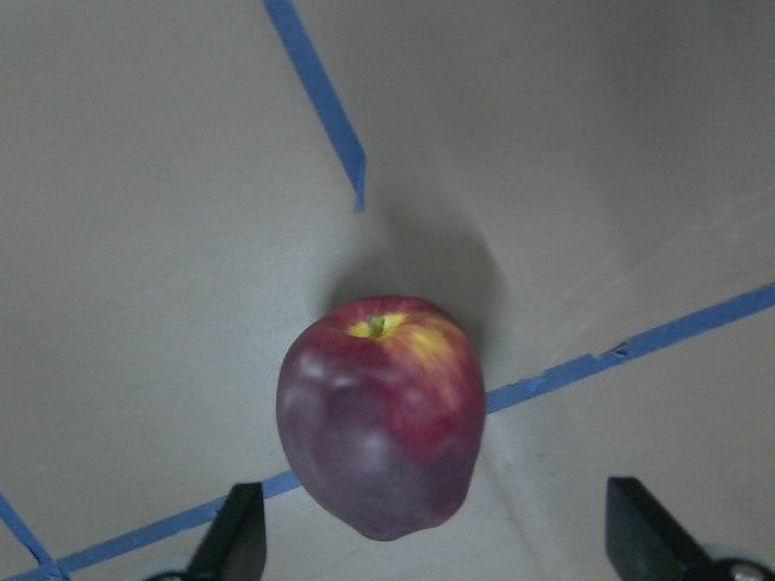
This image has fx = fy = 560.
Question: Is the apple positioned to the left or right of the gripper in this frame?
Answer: Left.

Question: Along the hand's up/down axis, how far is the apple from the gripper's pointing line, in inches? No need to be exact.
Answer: 1 in up.

